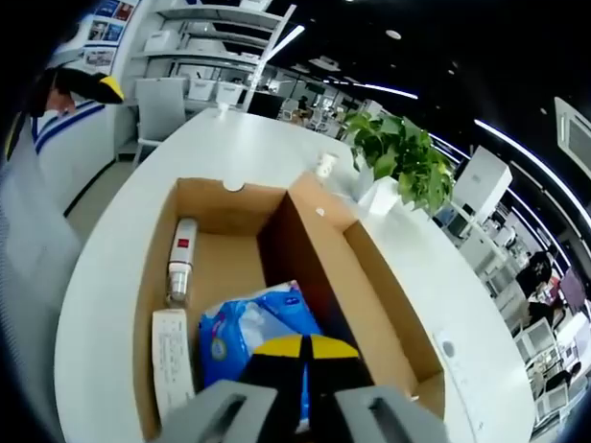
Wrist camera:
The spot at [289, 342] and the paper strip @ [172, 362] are 0.08 m apart.
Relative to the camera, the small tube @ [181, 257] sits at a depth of 0.20 m.
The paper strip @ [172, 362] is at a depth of 0.09 m.
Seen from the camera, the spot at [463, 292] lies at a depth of 0.43 m.
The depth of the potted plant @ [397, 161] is 0.45 m.
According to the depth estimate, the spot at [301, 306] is 0.14 m from the camera.
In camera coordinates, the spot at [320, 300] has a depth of 0.17 m.
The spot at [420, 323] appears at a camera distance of 0.21 m.
